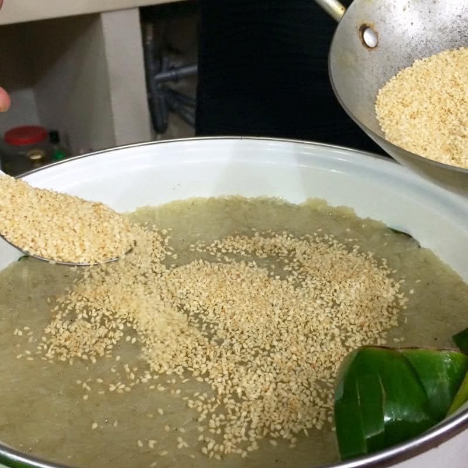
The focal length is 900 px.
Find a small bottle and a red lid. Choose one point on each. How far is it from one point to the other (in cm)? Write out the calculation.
Small bottle: pixel (57, 147), depth ≈ 219.5 cm
Red lid: pixel (26, 135), depth ≈ 212.4 cm
Difference in the image plane ≈ 6.3 cm
Depth difference = 219.5 - 212.4 = 7.1 cm
Distance = sqrt(difference in the image plane^2 + depth difference^2) = sqrt(6.3^2 + 7.1^2) = 9.5 cm
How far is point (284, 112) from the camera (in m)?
1.605
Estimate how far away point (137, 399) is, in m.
1.289
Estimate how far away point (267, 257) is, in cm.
145.4
